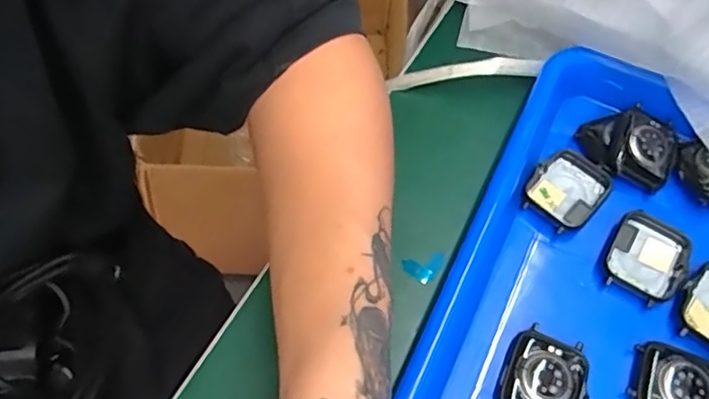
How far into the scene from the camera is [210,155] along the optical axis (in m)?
0.960

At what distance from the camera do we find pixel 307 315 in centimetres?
21.3

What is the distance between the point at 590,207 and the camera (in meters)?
0.322

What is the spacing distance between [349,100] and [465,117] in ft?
0.340

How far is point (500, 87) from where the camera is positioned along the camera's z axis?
1.156 ft

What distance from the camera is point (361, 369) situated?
0.195m

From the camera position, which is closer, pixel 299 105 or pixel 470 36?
pixel 299 105

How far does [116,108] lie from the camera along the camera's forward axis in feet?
1.057

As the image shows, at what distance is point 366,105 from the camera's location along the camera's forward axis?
28.4cm

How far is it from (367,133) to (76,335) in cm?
25.5

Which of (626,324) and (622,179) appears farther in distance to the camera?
(622,179)

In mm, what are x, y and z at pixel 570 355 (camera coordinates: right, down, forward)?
(104, 75, 280)

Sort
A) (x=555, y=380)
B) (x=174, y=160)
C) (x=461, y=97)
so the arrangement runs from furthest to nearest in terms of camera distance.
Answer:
(x=174, y=160) → (x=461, y=97) → (x=555, y=380)

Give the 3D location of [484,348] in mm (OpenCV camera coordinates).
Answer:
(65, 75, 293)

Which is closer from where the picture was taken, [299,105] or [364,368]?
[364,368]

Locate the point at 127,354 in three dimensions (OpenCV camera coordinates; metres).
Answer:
(-0.156, 0.106, 0.400)

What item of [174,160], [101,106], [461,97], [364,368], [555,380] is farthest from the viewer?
[174,160]

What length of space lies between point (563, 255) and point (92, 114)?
0.867 ft

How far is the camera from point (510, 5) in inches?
13.81

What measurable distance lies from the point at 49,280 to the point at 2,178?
11.4 cm

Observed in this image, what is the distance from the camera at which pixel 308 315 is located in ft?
0.700

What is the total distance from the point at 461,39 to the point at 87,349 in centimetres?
32.1

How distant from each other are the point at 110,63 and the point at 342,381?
199 mm
